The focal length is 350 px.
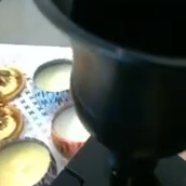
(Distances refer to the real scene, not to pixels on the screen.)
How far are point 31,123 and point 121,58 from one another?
328mm

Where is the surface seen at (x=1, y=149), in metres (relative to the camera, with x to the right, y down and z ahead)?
(-0.081, 0.050, 0.309)

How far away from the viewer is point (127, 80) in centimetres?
5.6

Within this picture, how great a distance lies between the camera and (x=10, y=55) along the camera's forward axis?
1.455 ft

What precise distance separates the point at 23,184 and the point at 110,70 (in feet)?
0.80

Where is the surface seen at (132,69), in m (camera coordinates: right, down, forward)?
(0.006, -0.004, 0.053)

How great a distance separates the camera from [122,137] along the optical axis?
6.7cm

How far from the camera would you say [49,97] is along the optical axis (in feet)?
1.17

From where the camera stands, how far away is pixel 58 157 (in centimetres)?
33.3

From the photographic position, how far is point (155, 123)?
0.207 feet

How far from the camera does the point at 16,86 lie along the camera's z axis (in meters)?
0.39

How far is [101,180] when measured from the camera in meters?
0.07

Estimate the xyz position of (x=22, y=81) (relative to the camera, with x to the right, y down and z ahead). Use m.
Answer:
(-0.082, -0.013, 0.402)

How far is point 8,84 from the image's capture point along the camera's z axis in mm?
392
